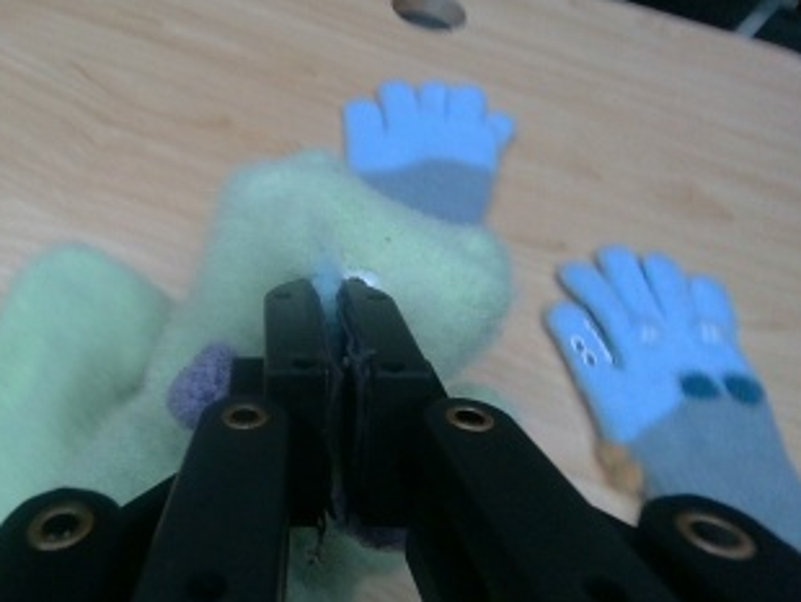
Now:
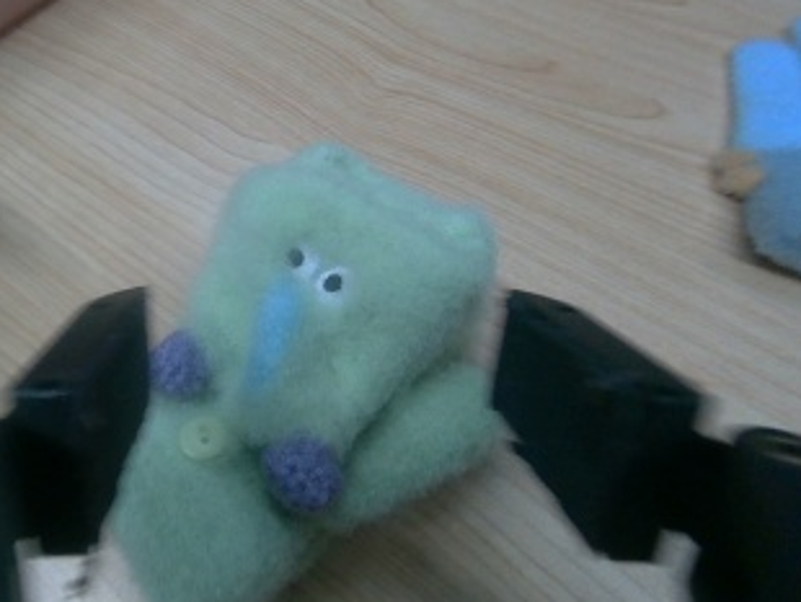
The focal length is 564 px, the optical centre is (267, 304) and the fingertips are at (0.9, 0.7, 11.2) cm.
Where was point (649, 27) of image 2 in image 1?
[292, 90]
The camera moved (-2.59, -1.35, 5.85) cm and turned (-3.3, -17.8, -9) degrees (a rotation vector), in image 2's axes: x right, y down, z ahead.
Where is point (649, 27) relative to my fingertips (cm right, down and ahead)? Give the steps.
Same point in image 1: (292, 90)
Lens distortion: small
With the camera's turn undone = (292, 90) rotated by (3.3, 17.8, 9) degrees = (519, 56)
Shift in x = 519 − 649 = -130 px
Pixels from centre = 519 − 267 = 252 px
Depth = (focal length × move right − pixels from centre × move ahead) ÷ shift = (564 × (-2.59) − 252 × 5.85) ÷ (-130) = (-1460.76 − 1474.2) ÷ (-130) = -2934.96 ÷ (-130) = 22.6 cm
Right of the camera ≈ 15.5 cm
Down from the camera ≈ -11.2 cm
Offset = (right, down, depth) − fingertips = (15.5, -11.2, 22.6) − (0.9, 0.7, 11.2) = (14.6, -11.9, 11.4) cm
Between the fingers? no
